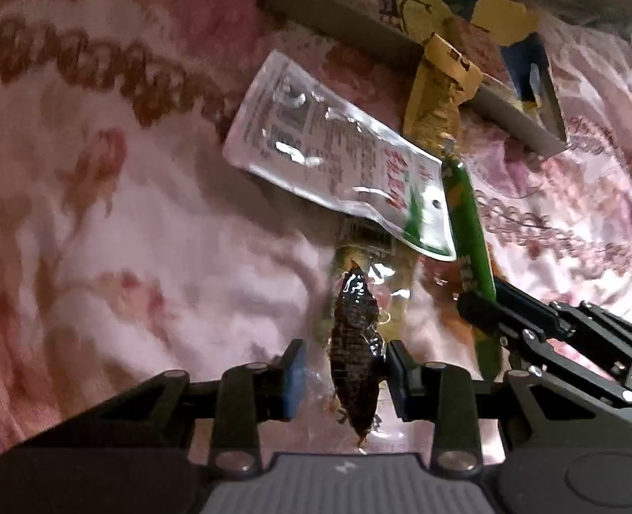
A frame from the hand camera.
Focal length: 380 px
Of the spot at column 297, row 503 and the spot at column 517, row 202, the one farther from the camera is the spot at column 517, row 202.
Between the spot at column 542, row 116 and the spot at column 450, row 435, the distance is forty-six centimetres.
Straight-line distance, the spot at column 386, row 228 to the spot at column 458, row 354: eleven centimetres.
